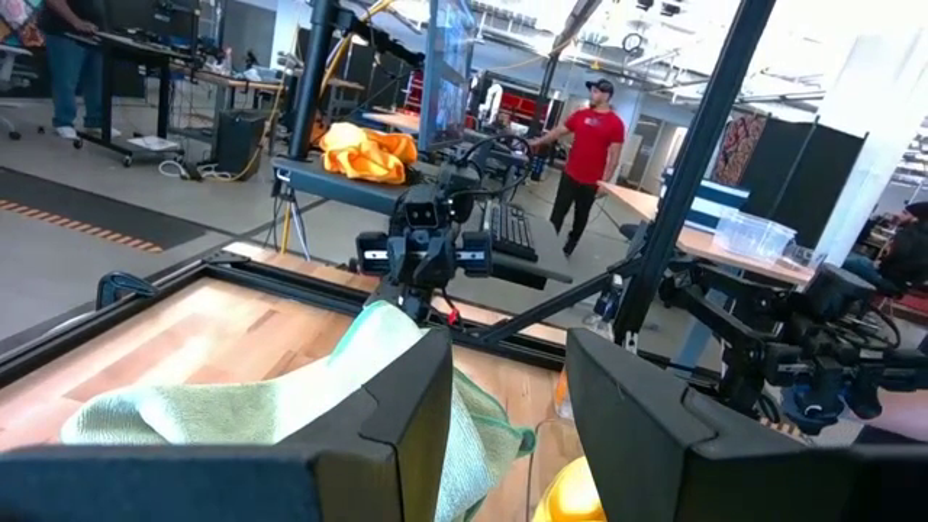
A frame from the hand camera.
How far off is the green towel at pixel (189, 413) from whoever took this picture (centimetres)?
33.5
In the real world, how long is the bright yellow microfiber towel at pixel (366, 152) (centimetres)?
23.7
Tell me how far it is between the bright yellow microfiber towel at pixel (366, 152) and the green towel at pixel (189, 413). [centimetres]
92.6
